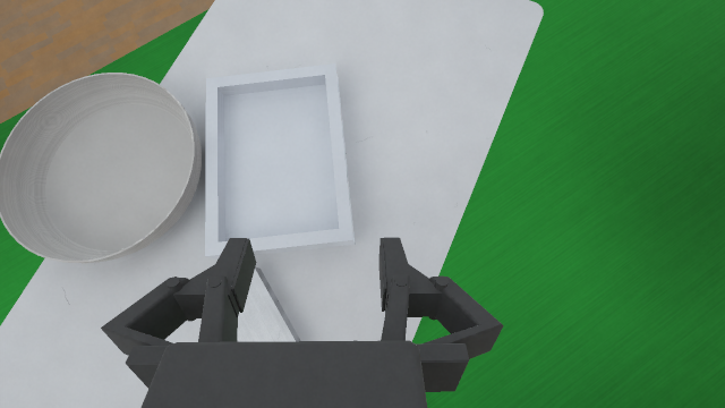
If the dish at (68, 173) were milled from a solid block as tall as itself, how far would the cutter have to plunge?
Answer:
Roughly 2.8 cm.
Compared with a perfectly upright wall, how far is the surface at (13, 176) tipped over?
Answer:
Roughly 11 degrees.
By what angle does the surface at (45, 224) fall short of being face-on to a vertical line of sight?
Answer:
Roughly 52 degrees.
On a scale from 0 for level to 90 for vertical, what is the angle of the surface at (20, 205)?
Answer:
Roughly 71 degrees.
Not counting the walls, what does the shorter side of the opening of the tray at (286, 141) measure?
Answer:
Roughly 8.5 cm.
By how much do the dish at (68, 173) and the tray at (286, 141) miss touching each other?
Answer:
Roughly 0.5 cm.
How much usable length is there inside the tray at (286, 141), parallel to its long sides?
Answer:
Roughly 12.2 cm.
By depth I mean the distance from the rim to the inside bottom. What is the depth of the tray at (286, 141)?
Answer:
Roughly 1.3 cm.
